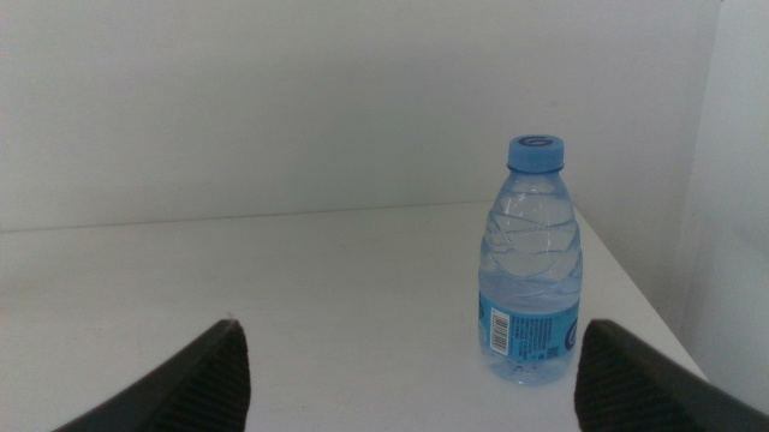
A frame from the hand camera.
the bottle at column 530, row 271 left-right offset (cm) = 8.3 right
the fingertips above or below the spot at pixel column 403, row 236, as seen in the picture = below
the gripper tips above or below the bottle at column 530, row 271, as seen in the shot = below
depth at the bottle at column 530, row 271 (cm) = 33.7
